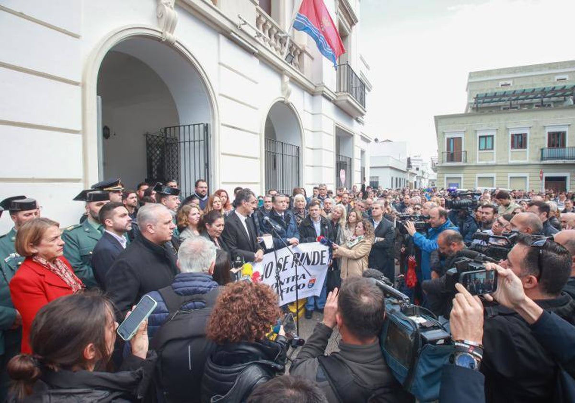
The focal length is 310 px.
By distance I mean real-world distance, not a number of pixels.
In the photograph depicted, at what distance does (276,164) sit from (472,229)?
19.9 feet

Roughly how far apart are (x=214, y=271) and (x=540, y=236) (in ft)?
6.94

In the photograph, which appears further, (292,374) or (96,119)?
(96,119)

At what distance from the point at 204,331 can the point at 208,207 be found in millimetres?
3345

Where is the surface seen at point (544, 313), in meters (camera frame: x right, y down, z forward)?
(1.17, 0.51, 1.42)

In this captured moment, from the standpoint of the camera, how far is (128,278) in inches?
89.7

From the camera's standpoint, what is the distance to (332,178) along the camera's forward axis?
12141 mm

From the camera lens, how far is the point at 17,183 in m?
3.38

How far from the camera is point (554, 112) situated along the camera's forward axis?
31109mm

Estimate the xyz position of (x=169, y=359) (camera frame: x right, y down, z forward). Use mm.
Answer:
(-622, 829, 1643)

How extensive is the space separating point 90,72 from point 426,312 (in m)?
4.75

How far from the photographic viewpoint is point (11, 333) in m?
2.42

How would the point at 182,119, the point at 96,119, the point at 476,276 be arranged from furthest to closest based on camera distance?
1. the point at 182,119
2. the point at 96,119
3. the point at 476,276

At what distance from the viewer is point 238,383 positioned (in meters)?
1.36

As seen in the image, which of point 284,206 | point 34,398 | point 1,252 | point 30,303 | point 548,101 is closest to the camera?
point 34,398

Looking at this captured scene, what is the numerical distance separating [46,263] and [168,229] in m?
0.85

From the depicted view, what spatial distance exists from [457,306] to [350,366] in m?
0.56

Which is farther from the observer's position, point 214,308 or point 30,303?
point 30,303

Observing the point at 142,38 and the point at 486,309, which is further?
the point at 142,38

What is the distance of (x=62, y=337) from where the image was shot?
126 centimetres

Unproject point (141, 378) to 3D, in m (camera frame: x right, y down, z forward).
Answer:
(-0.67, 0.82, 1.44)

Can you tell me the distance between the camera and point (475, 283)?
159 centimetres

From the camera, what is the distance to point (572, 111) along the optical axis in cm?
3052
